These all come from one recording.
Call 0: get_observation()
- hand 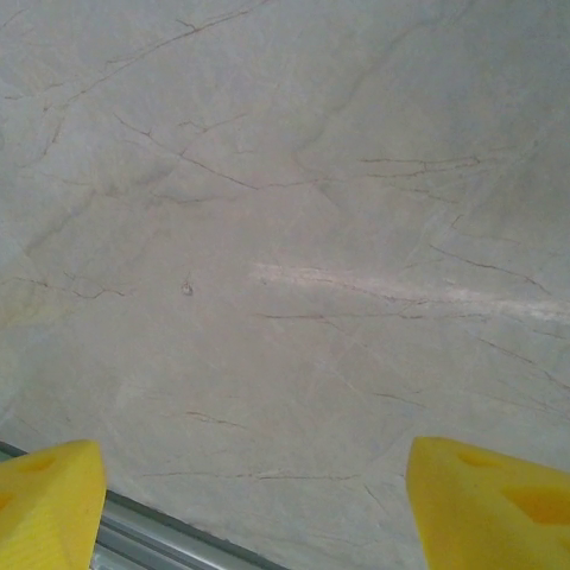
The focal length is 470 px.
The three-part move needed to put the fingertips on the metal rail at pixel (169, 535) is 51 millimetres to the left, 196 millimetres down and 124 millimetres forward.
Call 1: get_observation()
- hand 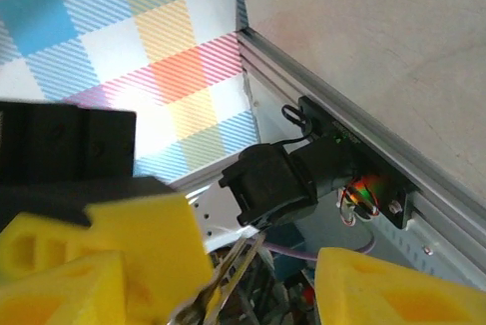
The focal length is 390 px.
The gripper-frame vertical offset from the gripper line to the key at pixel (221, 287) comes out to 13 millimetres down.
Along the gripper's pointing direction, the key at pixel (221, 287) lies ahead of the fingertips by 6 millimetres.
